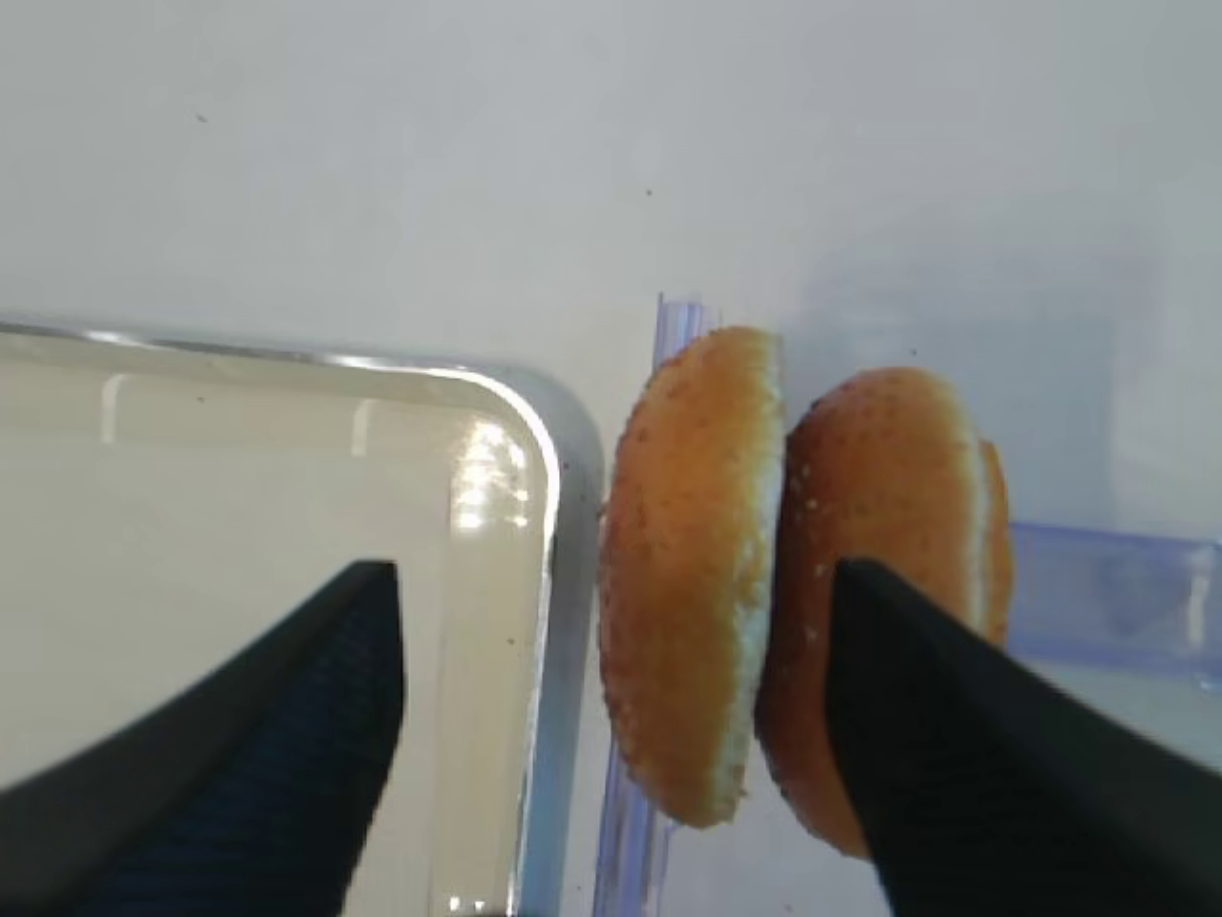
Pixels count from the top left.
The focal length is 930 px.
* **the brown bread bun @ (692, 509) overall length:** 3.2 inches
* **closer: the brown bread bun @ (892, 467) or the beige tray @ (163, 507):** the brown bread bun
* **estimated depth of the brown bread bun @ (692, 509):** 5.6 inches
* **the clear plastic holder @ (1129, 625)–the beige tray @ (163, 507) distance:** 10.1 inches
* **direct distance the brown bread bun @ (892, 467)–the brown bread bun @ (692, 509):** 1.5 inches
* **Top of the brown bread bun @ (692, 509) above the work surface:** 4.3 inches
